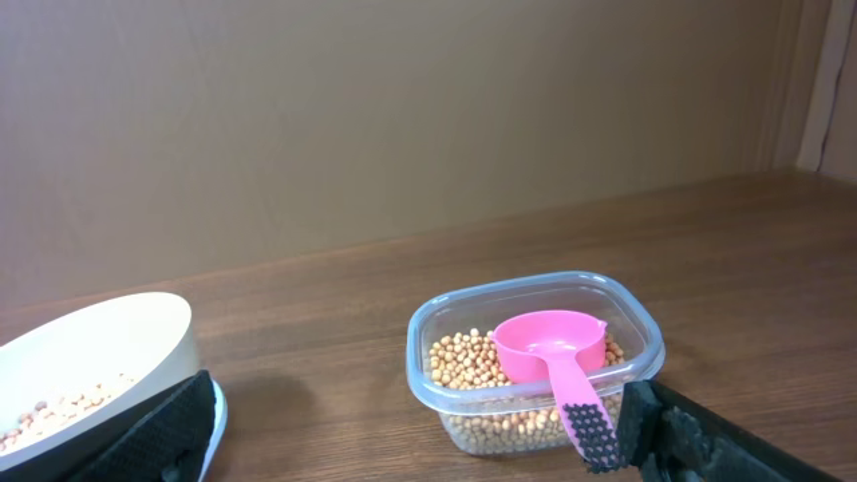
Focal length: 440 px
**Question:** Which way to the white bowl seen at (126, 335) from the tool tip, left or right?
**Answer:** Should be left.

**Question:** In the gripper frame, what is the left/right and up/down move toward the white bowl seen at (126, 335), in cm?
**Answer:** Go 26.0 cm left and 15.9 cm down.

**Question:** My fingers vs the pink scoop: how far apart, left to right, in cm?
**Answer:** From here, 9.1 cm right.

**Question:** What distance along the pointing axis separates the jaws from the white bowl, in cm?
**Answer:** Approx. 23.1 cm.

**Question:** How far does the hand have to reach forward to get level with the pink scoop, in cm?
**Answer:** It's 18.9 cm.

